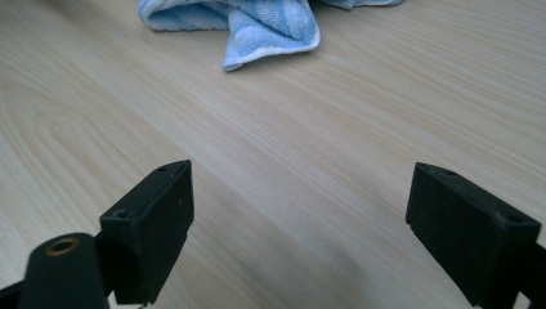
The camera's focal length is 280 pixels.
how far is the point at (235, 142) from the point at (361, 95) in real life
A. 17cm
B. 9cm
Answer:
B.
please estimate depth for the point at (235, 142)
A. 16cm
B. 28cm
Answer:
A.
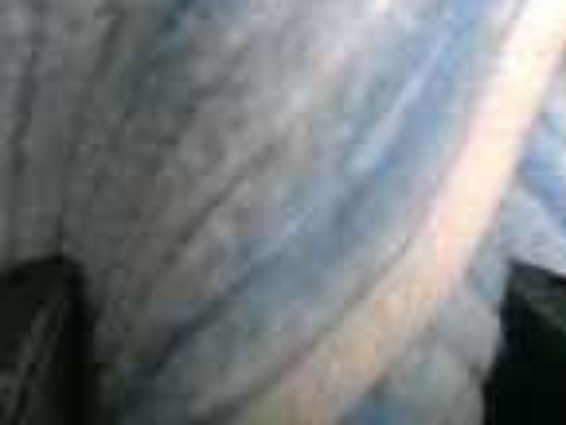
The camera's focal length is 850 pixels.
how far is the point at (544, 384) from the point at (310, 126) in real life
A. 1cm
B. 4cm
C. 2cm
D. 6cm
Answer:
B.
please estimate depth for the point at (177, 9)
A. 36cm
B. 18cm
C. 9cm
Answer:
C.
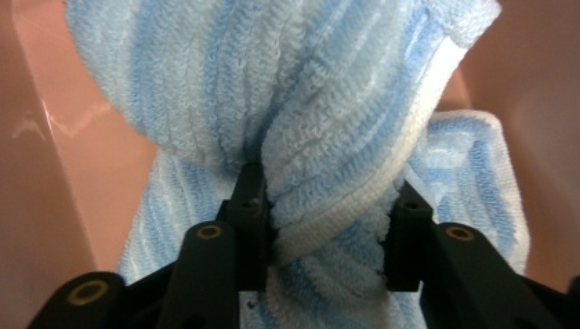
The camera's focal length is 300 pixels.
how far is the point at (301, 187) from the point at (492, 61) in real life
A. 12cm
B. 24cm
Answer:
A.
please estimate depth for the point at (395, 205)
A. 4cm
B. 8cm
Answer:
B.
